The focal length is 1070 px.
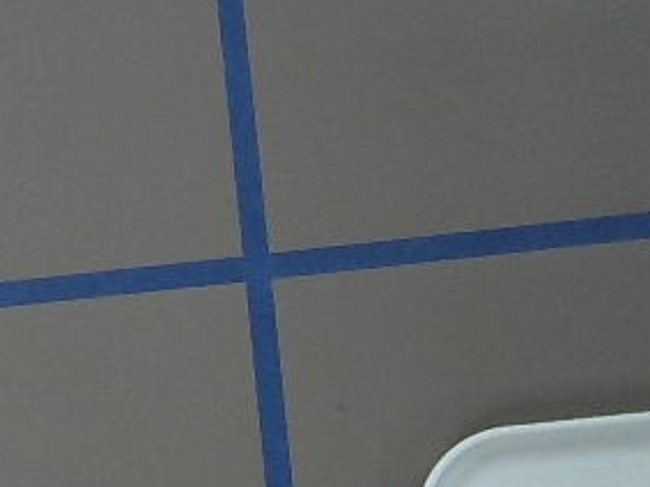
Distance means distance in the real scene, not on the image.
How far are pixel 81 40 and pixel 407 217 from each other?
144mm

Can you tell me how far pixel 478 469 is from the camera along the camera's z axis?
0.391 meters

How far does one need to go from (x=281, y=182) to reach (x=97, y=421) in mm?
114

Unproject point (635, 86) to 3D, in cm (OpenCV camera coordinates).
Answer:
(11.4, -5.8, 42.5)

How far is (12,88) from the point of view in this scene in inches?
16.22

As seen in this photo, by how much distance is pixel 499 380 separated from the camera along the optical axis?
0.400 metres

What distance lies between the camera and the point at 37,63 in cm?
41.4

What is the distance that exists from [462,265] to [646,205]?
0.230 ft

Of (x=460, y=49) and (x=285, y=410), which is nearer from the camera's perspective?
(x=285, y=410)

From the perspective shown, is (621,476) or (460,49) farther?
(460,49)

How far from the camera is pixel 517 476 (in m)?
0.391

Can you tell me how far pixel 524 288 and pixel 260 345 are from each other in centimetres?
9.9

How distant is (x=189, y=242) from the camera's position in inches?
15.90

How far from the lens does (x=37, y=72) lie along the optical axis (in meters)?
0.414

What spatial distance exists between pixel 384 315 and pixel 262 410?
5.7 centimetres

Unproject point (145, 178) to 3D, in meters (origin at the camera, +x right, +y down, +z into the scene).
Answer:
(-0.068, -0.025, 0.408)

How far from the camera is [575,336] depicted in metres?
0.405

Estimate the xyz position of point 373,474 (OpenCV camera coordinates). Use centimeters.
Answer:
(1.8, 8.4, 39.0)

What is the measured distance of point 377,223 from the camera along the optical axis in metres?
0.409

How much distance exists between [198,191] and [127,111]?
0.139ft
